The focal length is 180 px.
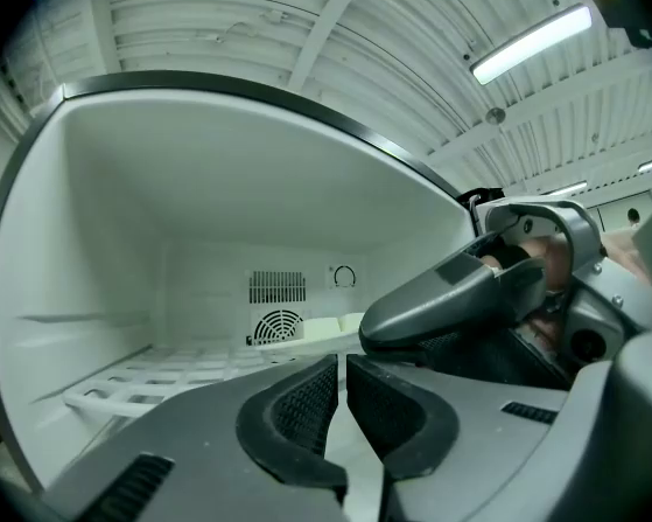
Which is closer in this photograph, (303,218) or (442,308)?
(442,308)

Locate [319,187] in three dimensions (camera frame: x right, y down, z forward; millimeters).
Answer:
(-7, -66, 153)

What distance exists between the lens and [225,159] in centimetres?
11.1

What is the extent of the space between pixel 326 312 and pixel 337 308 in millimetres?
24

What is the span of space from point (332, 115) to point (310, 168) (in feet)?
0.14

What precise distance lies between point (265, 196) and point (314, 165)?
0.198ft

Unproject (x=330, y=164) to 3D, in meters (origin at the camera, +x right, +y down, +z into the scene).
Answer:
(0.003, -0.074, 0.126)

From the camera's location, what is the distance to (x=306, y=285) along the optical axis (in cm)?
28.9

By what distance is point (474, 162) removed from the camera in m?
2.71

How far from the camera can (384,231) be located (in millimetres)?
248

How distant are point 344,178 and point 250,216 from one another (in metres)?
0.11

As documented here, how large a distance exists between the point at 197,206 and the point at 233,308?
144 mm

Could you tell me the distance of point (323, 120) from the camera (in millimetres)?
100

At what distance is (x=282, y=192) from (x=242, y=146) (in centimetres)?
5.8

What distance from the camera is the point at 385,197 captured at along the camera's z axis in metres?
0.17

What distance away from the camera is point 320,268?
0.31m

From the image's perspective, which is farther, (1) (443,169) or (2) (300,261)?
(1) (443,169)

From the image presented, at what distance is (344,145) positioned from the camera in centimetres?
10.9

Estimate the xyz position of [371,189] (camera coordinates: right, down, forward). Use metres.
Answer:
(0.042, -0.068, 0.156)

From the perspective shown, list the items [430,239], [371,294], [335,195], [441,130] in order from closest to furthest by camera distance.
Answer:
1. [335,195]
2. [430,239]
3. [371,294]
4. [441,130]

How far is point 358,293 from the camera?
1.090 ft

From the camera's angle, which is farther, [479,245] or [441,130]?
[441,130]

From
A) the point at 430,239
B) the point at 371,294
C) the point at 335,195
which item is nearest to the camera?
the point at 335,195
